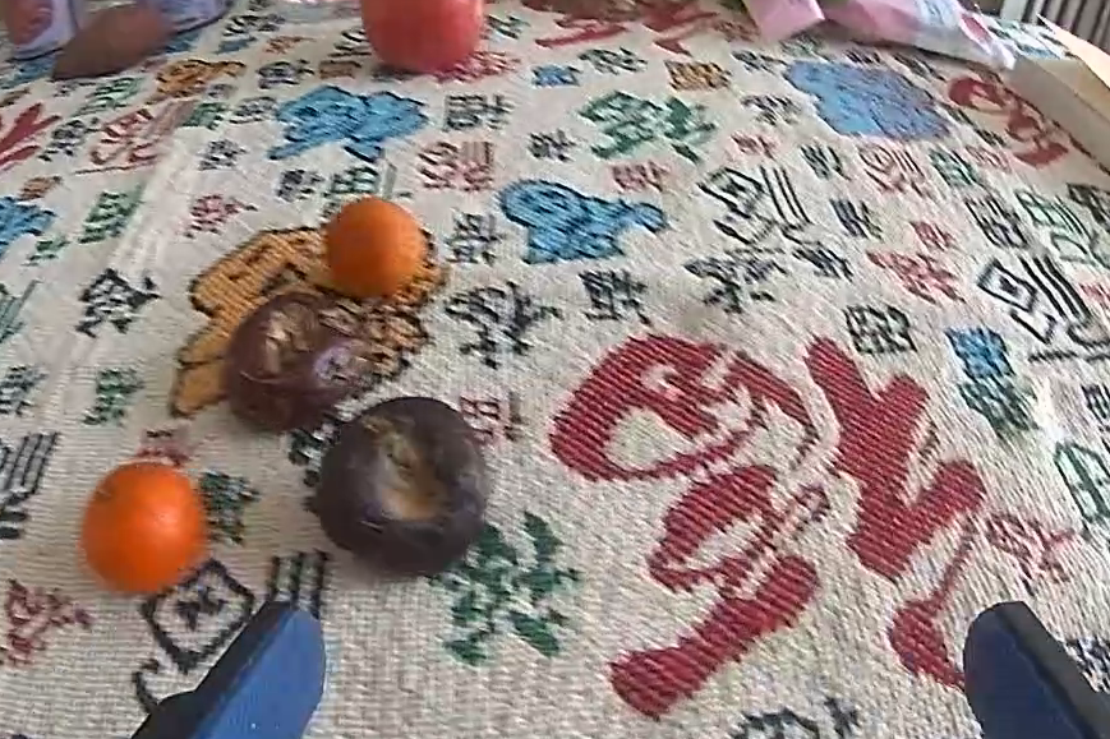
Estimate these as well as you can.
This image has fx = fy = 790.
**Question:** The round fruit at <141, 525> stays put; if you carried the mangosteen at <404, 485> there, would you move it right or left across the image?
**Answer:** left

**Question:** Is the width of the mangosteen at <404, 485> over 5 cm? (yes/no)
**Answer:** no

